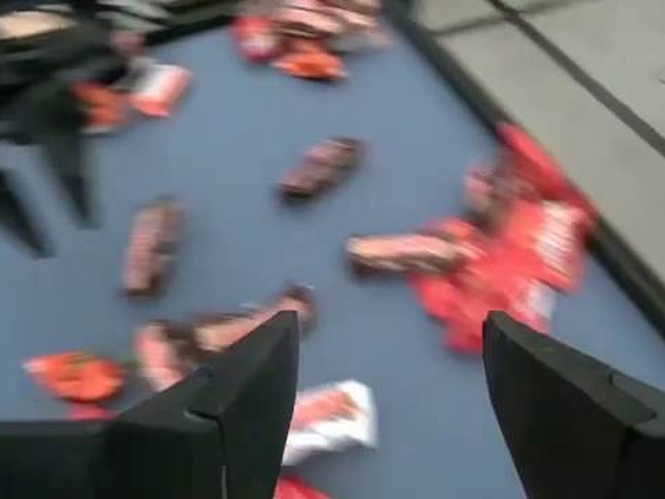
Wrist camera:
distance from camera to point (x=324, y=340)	34.2 centimeters
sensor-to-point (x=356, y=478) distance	28.6 centimeters
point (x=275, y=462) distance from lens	8.6 centimeters
